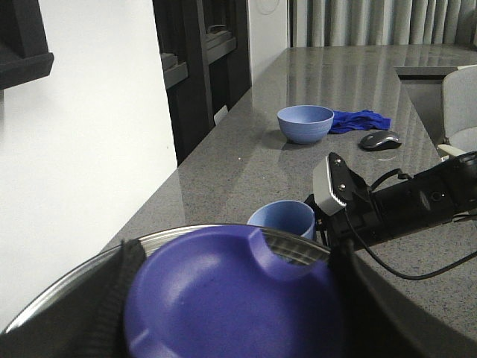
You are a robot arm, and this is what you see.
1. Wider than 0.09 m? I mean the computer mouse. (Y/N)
N
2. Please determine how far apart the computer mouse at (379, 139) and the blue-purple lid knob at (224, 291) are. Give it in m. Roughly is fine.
0.86 m
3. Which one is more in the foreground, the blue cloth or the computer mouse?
the computer mouse
